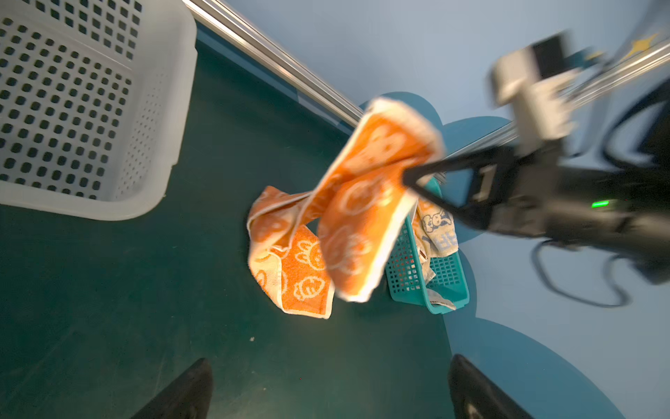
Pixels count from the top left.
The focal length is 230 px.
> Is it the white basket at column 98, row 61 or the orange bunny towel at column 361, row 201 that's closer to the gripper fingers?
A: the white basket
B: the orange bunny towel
B: the orange bunny towel
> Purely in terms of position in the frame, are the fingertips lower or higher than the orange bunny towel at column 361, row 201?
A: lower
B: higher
A: lower
